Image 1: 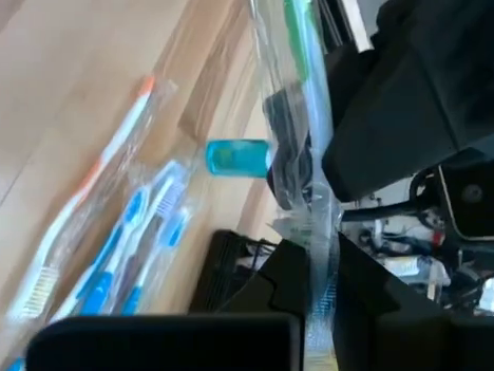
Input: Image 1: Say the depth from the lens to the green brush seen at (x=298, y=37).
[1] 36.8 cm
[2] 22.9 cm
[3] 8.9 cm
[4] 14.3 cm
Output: [3] 8.9 cm
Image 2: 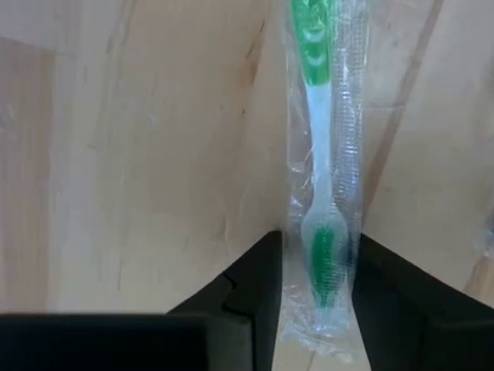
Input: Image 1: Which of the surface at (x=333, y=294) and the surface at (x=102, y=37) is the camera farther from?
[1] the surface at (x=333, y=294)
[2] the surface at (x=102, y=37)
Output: [2] the surface at (x=102, y=37)
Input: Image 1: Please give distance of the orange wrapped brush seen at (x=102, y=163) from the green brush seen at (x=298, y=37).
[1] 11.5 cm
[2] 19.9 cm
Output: [2] 19.9 cm
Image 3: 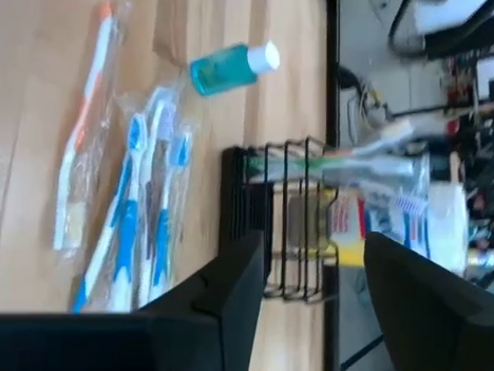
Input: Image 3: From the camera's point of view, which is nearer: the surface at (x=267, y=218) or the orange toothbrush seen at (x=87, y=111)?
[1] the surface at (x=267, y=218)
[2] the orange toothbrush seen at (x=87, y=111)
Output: [2] the orange toothbrush seen at (x=87, y=111)
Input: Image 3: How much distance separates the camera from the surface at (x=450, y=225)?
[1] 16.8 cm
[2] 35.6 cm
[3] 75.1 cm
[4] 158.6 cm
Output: [2] 35.6 cm
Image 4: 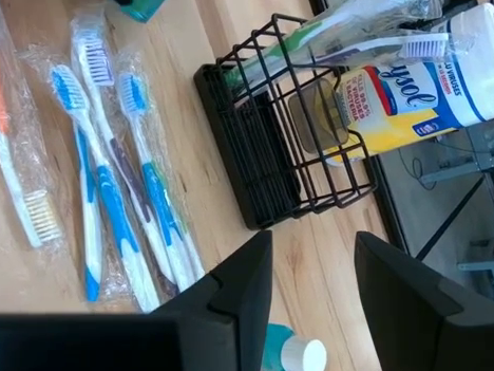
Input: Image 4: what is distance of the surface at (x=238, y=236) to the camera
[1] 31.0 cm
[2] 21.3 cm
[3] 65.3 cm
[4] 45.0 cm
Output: [1] 31.0 cm
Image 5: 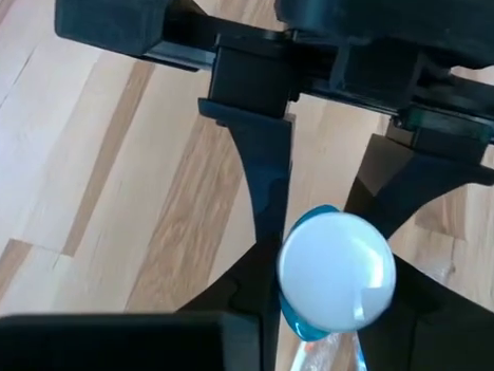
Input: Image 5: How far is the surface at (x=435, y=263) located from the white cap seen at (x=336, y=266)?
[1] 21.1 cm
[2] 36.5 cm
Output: [1] 21.1 cm
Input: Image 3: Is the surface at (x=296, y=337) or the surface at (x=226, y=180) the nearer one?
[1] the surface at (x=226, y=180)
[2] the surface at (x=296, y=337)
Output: [1] the surface at (x=226, y=180)
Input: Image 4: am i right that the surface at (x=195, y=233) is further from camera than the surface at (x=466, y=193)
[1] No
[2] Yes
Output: [1] No
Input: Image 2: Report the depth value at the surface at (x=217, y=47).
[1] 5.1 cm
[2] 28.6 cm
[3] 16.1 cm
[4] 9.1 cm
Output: [4] 9.1 cm
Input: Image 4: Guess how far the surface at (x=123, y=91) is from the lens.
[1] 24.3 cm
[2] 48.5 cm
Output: [1] 24.3 cm
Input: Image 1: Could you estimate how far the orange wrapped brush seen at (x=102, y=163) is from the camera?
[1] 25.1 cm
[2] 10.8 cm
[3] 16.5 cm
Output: [1] 25.1 cm
